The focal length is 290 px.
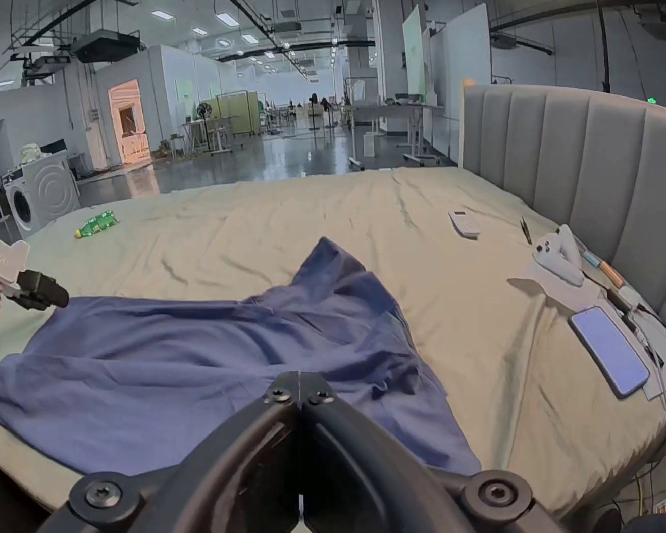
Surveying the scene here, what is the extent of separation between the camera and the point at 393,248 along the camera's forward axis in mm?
564

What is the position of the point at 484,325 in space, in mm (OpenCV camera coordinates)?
(216, 84, 369)

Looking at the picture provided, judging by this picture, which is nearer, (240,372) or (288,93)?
(240,372)

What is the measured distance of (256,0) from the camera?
5199 millimetres

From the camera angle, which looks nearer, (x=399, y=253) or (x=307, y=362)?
(x=307, y=362)

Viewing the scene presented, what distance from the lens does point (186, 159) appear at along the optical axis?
5157mm

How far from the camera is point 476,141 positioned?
0.94 m

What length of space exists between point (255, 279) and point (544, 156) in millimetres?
787

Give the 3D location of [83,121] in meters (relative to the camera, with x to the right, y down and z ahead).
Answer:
(-6.161, -3.619, 4.661)

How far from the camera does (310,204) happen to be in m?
0.80

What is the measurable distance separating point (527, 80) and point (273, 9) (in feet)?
24.57

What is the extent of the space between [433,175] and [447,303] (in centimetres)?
75.2

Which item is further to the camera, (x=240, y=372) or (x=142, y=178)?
(x=142, y=178)

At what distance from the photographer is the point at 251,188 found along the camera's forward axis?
1.01 metres

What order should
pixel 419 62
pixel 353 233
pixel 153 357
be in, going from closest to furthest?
pixel 153 357, pixel 353 233, pixel 419 62

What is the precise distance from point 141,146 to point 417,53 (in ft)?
22.29

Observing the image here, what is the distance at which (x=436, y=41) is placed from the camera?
2.96 m

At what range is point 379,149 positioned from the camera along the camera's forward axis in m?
4.25

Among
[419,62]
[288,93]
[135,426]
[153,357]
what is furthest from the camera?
[288,93]

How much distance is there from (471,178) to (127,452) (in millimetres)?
1162

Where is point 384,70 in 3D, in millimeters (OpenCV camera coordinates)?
(1145, -3920, 4875)

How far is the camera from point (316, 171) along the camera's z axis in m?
3.32

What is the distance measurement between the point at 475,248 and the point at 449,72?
347.4cm
